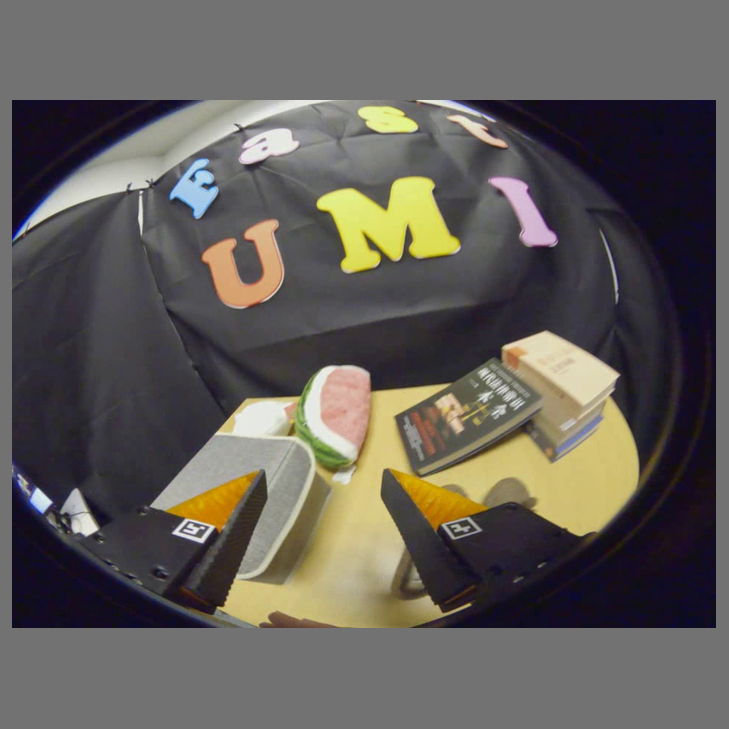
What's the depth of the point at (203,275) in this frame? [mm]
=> ~679 millimetres
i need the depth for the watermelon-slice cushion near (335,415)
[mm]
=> ~435 millimetres
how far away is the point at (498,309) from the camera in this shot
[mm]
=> ~614 millimetres
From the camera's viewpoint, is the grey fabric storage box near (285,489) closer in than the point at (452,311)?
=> yes
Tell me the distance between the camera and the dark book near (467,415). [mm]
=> ~396 millimetres
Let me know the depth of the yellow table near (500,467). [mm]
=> ~338 millimetres
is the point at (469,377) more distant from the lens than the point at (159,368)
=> no
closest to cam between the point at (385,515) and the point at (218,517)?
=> the point at (218,517)
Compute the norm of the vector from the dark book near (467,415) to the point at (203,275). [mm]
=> ~971 millimetres
